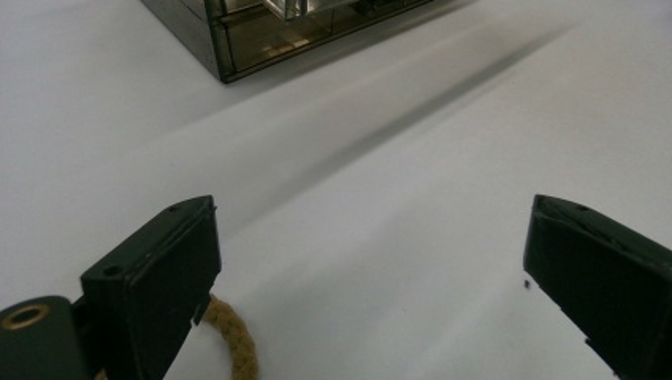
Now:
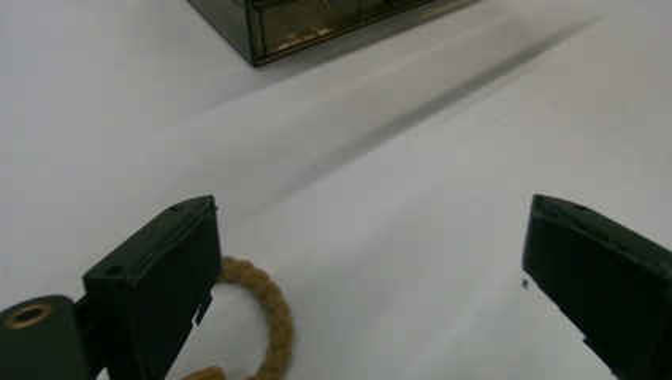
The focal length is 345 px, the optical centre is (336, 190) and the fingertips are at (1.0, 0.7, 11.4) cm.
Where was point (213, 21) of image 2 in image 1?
[181, 37]
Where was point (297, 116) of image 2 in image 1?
[268, 133]
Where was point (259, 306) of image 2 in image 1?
[221, 342]
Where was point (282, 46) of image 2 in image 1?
[252, 62]
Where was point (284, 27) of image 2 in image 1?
[255, 42]
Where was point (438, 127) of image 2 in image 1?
[415, 140]
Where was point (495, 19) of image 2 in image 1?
[470, 28]
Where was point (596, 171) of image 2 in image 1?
[577, 180]
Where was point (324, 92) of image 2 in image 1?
[296, 107]
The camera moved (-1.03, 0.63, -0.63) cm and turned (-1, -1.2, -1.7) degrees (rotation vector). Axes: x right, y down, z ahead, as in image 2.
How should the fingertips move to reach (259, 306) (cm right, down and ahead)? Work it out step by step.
Same point in image 1: (221, 342)
Lens distortion: small
Without the rotation = (221, 342) rotated by (1, 1.2, 1.7) degrees = (225, 331)
Disparity in x = 225 - 259 = -34 px
Pixels from centre = 225 - 336 = -111 px
Depth = (focal length · move right - pixels from centre · move ahead) / disparity = (345 · (-1.03) - (-111) · (-0.63)) / (-34) = (-355.35 - 69.93) / (-34) = -425.28 / (-34) = 12.5 cm
Right of the camera = (x - centre x) · depth / focal length = (259 - 336) · 12.5 / 345 = -2.8 cm
Down from the camera = (y - centre y) · depth / focal length = (306 - 190) · 12.5 / 345 = 4.2 cm
From the fingertips = (right, down, depth) - fingertips = (-2.8, 4.2, 12.5) - (1.0, 0.7, 11.4) = (-3.8, 3.5, 1.1) cm
Is that point where the fingertips would close? no
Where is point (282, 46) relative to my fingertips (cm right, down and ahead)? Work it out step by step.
Same point in image 1: (252, 62)
Lens distortion: small
Without the rotation = (252, 62) rotated by (1, 1.2, 1.7) degrees = (263, 53)
Disparity in x = 263 - 282 = -19 px
Pixels from centre = 263 - 336 = -73 px
Depth = (focal length · move right - pixels from centre · move ahead) / disparity = (345 · (-1.03) - (-73) · (-0.63)) / (-19) = (-355.35 - 45.99) / (-19) = -401.34 / (-19) = 21.1 cm
Right of the camera = (x - centre x) · depth / focal length = (282 - 336) · 21.1 / 345 = -3.3 cm
Down from the camera = (y - centre y) · depth / focal length = (46 - 190) · 21.1 / 345 = -8.8 cm
From the fingertips = (right, down, depth) - fingertips = (-3.3, -8.8, 21.1) - (1.0, 0.7, 11.4) = (-4.3, -9.5, 9.7) cm
Is that point where the fingertips would close? no
